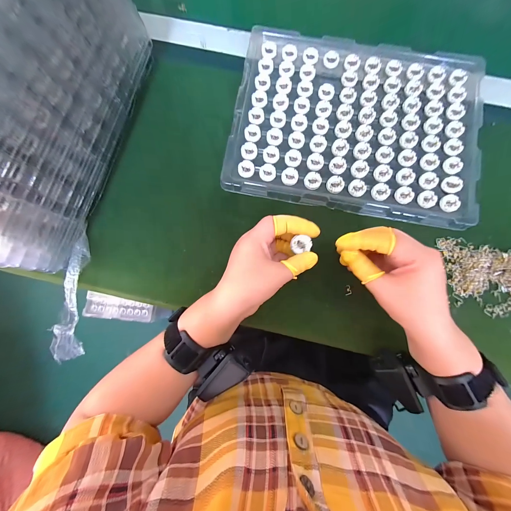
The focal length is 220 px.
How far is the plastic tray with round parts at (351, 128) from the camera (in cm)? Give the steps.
Edge pixels: (233, 113), (480, 152)
Physical size ≈ 36.2 cm
Size in the image = √((480 - 233)² + (152 - 113)²) = 250 px
Distance from the camera = focal length · physical size / size in the image = 220 · 36.2 / 250 = 31.9 cm
